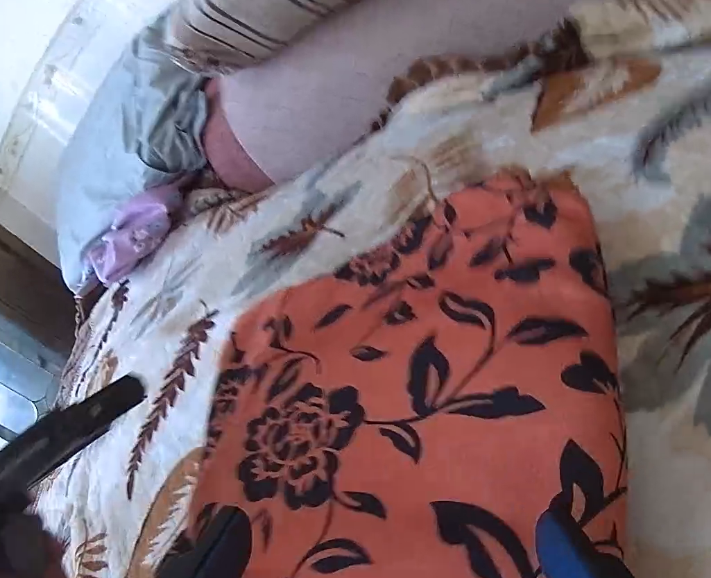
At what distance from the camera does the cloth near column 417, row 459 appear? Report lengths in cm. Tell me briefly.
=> Measured from the camera, the cloth near column 417, row 459 is 15.6 cm away.
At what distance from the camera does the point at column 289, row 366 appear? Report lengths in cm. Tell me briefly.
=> Measured from the camera, the point at column 289, row 366 is 24.2 cm away.
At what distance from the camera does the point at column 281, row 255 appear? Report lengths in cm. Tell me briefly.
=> Measured from the camera, the point at column 281, row 255 is 44.2 cm away.
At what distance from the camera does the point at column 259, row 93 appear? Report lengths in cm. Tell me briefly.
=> Measured from the camera, the point at column 259, row 93 is 55.6 cm away.
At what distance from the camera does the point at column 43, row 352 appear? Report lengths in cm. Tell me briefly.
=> Measured from the camera, the point at column 43, row 352 is 103.6 cm away.
